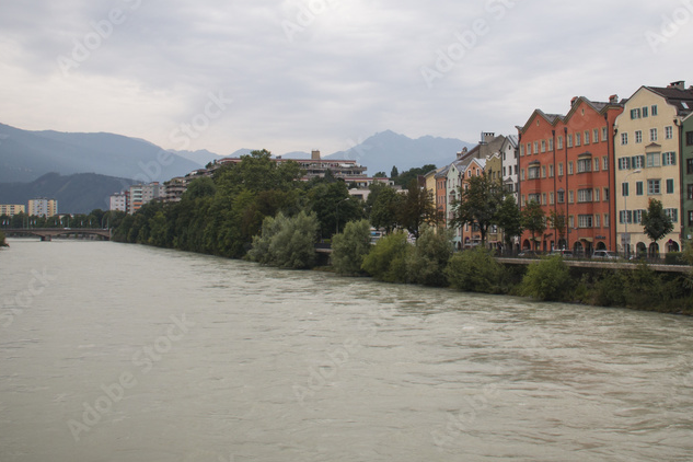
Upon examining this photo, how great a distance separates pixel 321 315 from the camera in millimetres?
39662

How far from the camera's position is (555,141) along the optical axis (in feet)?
239

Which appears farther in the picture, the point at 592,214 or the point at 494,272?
the point at 592,214

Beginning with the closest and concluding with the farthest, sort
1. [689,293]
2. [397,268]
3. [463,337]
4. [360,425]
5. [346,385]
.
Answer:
[360,425], [346,385], [463,337], [689,293], [397,268]

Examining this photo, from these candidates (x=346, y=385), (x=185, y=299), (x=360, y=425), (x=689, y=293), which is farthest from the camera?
(x=185, y=299)

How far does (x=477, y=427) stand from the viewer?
57.7 ft

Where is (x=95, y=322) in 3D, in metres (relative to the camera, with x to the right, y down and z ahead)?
(-11.83, 4.31, 37.15)

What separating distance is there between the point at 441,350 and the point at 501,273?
2365 cm

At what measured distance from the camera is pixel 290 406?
772 inches

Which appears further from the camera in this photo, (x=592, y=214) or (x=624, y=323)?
(x=592, y=214)

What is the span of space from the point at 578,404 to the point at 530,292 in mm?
26961

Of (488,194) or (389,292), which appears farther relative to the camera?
(488,194)

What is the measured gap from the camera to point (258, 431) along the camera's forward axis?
56.7 feet

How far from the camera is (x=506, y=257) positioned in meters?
52.7

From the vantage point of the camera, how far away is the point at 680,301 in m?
37.5

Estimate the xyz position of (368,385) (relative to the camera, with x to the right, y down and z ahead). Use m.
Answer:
(0.67, 4.50, 22.15)

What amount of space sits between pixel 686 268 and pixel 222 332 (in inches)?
910

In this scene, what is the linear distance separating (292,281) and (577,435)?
49586 mm

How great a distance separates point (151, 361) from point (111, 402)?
18.8 feet

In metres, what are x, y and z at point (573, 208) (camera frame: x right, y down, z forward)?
(21.48, -2.10, 69.87)

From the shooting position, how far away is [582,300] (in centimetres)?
4332

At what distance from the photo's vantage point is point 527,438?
54.4ft

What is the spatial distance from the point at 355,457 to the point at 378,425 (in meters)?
2.43
